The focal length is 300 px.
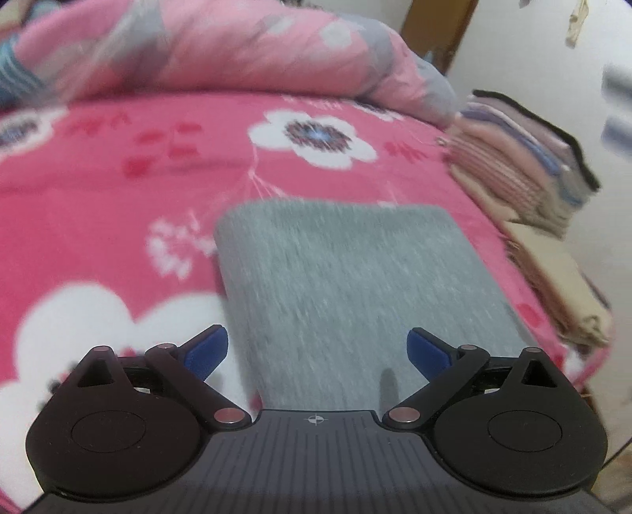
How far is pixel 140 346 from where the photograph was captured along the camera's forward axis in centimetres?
16.7

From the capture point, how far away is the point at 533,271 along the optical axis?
14.26 inches

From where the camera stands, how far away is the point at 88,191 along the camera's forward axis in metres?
0.250

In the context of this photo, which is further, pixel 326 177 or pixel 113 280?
pixel 326 177

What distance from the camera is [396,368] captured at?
0.167 metres

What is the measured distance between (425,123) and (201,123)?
0.791 meters

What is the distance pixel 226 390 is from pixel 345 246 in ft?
0.439

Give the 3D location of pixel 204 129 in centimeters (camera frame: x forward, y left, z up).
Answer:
(42.3, 18.4, 21.5)

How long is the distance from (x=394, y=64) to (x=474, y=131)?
0.386 meters

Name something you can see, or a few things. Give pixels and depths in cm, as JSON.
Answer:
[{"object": "pink flowered blanket", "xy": [99, 198], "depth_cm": 24.8}, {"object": "heather-grey knit garment", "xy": [348, 285], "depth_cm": 20.1}]

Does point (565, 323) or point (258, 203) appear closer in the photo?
point (258, 203)

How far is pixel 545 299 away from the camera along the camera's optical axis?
1.100ft

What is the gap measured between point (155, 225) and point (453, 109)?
1.073 m

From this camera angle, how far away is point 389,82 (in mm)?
765

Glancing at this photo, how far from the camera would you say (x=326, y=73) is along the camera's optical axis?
2.029 ft

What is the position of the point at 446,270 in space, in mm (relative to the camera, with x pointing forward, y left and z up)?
(233, -109, -7)

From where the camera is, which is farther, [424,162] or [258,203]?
[424,162]

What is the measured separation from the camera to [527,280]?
376 mm
